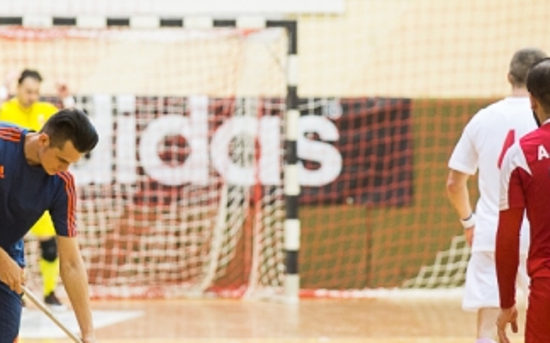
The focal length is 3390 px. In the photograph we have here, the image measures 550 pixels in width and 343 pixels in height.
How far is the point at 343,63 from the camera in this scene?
1719 inches

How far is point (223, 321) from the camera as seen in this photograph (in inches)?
1278

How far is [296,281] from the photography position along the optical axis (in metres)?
37.3

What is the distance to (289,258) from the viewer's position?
37.4 m

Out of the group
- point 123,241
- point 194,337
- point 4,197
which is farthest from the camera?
point 123,241

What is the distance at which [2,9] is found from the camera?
4286 centimetres

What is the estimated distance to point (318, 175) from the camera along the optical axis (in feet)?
130

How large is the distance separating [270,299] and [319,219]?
1801 mm

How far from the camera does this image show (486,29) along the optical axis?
43.5 m

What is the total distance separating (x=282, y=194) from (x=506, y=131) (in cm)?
2194

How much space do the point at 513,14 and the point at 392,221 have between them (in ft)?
16.1

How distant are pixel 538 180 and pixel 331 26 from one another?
31.5 m

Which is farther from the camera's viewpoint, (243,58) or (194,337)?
(243,58)

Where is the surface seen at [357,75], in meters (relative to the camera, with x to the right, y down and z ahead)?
(1.06, -1.23, 43.67)

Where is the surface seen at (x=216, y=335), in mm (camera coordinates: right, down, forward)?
(-514, 1438, 29777)

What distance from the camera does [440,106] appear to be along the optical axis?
39932 millimetres

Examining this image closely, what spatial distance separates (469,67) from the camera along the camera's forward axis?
43364 millimetres

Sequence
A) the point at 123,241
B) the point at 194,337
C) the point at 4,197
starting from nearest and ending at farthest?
the point at 4,197, the point at 194,337, the point at 123,241

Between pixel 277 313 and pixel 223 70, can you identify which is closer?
pixel 277 313

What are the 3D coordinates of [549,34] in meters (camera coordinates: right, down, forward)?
(3.50, -1.74, 43.46)

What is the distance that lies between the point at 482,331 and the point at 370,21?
26.0m

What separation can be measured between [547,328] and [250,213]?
27.0 metres

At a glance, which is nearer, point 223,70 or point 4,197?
point 4,197
